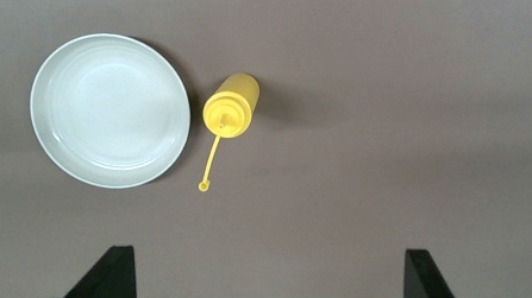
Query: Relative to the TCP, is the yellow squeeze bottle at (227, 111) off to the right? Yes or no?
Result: No.
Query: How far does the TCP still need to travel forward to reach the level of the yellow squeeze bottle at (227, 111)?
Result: Roughly 28.2cm.
